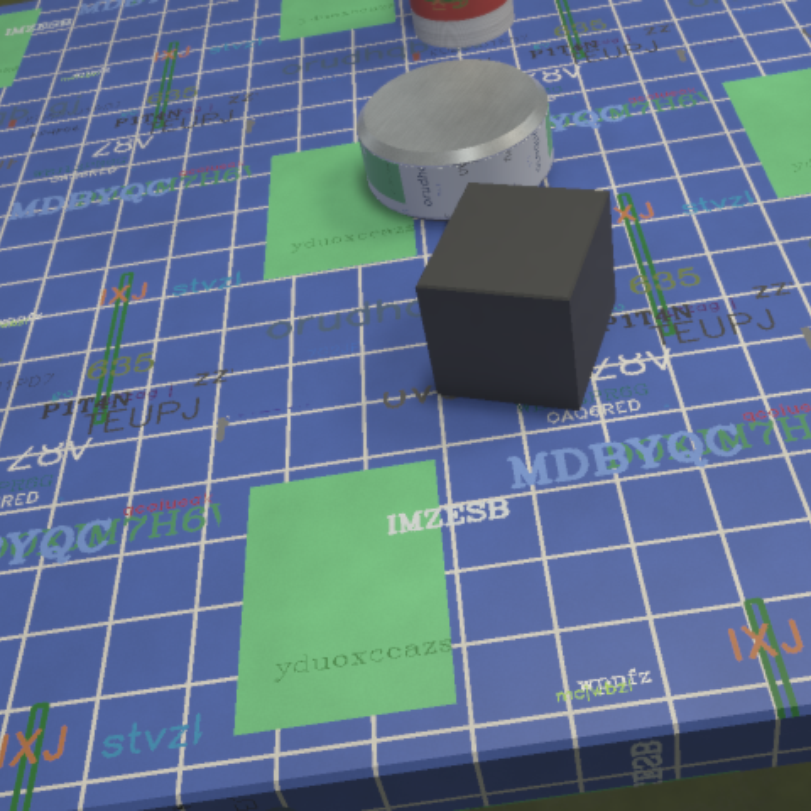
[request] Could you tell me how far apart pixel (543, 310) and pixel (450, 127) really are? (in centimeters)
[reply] 14.5
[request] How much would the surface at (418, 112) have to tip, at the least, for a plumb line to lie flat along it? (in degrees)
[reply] 90
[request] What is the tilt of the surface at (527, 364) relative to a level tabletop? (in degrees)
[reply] 90
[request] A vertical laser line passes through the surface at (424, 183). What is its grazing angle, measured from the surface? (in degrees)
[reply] 0
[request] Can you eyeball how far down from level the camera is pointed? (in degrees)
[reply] 43
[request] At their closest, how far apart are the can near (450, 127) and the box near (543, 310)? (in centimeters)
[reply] 4.6
